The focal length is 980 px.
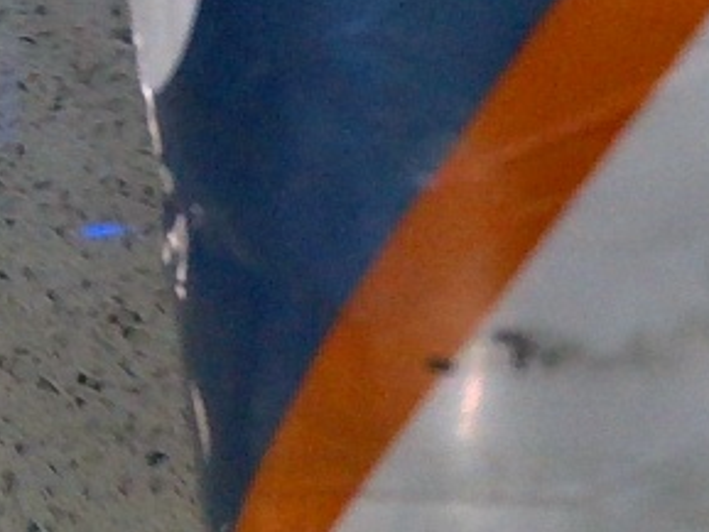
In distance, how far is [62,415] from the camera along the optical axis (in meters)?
0.140

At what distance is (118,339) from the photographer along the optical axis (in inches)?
5.45

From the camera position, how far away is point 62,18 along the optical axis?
0.425 ft

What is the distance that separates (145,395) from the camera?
0.460 feet

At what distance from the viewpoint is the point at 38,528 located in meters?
0.143

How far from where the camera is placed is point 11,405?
0.456ft

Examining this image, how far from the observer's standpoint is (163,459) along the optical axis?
0.469 ft

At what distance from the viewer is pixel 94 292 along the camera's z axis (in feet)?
0.449
